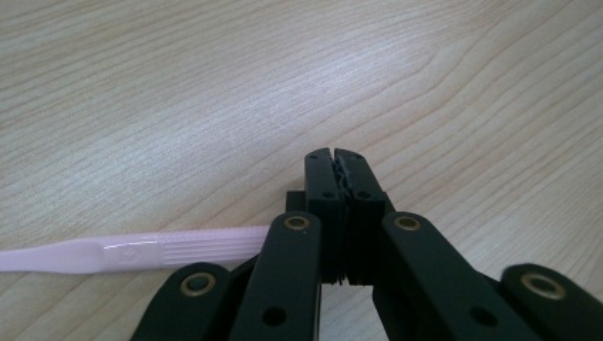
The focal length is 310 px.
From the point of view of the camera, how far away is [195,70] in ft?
0.384

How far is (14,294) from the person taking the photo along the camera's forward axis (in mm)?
98

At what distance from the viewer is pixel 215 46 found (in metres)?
0.119

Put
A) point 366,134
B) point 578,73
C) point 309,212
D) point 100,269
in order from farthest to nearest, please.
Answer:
point 578,73 > point 366,134 > point 100,269 > point 309,212

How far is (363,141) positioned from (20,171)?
4.82 inches

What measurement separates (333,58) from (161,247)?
0.099m

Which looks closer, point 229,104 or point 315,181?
point 315,181

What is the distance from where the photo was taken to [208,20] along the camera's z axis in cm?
12.0

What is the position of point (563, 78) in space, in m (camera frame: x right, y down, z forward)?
(0.130, -0.046, 0.152)

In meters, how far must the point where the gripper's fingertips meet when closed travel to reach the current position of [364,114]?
0.035

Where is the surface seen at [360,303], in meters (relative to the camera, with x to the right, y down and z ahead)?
(0.023, 0.052, 0.120)

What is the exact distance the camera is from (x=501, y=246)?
0.135 metres

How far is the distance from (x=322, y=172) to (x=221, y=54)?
0.216 feet

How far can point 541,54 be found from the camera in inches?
5.92

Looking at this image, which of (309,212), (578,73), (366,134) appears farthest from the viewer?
(578,73)

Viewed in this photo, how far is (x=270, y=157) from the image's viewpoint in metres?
0.119

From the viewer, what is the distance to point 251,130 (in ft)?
0.390

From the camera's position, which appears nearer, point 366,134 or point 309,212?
point 309,212

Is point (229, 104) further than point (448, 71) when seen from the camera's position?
No

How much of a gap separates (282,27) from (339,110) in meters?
0.041

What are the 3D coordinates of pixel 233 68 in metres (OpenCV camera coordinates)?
(-0.026, -0.040, 0.120)

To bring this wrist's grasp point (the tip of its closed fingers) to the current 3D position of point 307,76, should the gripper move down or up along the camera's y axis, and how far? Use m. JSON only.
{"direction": "up", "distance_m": 0.041}

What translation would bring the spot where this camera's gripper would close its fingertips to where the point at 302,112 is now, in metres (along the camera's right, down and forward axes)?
(-0.010, -0.025, 0.012)

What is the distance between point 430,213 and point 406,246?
0.072 m

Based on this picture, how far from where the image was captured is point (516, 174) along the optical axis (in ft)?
0.461

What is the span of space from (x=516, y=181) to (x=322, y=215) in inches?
4.40

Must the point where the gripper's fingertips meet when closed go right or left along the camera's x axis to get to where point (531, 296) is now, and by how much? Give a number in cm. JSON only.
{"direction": "right", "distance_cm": 3.1}
